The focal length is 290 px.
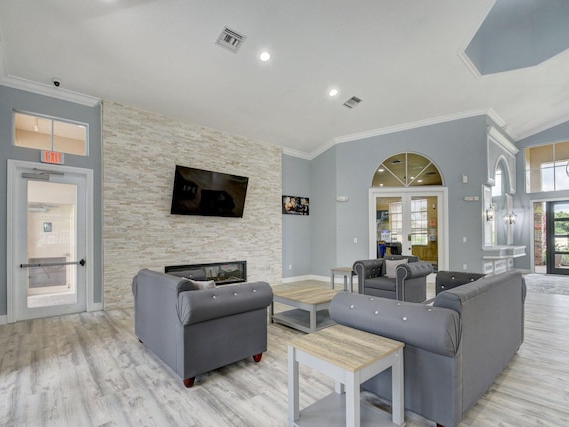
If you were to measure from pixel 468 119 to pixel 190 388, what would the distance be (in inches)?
276

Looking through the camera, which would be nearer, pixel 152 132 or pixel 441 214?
pixel 152 132

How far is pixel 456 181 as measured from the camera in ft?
21.0

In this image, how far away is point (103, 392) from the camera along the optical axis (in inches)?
95.5

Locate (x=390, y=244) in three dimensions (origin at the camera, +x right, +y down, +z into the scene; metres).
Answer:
(2.60, 0.76, 7.13)

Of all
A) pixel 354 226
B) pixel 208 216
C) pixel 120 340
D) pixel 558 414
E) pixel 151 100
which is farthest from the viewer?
pixel 354 226

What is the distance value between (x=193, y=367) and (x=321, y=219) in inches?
227

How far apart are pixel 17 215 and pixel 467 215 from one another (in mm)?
8020

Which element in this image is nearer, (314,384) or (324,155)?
(314,384)

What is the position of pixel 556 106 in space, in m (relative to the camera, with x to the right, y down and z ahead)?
(6.85, -2.69, 7.18)

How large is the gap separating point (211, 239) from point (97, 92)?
3177mm

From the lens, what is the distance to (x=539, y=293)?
5953 mm

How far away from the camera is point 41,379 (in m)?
2.67

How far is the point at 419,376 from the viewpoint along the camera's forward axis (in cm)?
186

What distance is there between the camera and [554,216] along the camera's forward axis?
8438 millimetres

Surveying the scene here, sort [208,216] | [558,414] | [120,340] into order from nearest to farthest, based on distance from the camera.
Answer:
[558,414] → [120,340] → [208,216]

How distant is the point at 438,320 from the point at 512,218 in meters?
8.84

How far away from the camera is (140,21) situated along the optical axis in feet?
11.9

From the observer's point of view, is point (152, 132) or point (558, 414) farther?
point (152, 132)

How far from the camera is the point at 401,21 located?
3.95 m

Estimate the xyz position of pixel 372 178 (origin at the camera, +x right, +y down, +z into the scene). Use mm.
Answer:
(2162, -856, 7138)

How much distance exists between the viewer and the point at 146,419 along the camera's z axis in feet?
6.73

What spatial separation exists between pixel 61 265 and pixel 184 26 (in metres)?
3.96
